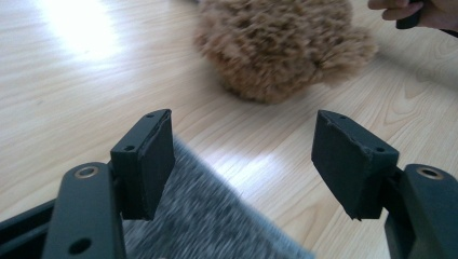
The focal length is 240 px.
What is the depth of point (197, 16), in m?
0.332
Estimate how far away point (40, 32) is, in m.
0.256
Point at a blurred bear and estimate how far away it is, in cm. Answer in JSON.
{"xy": [280, 49], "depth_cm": 19.5}
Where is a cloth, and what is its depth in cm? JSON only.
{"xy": [205, 221], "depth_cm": 15.6}
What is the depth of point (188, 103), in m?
0.223
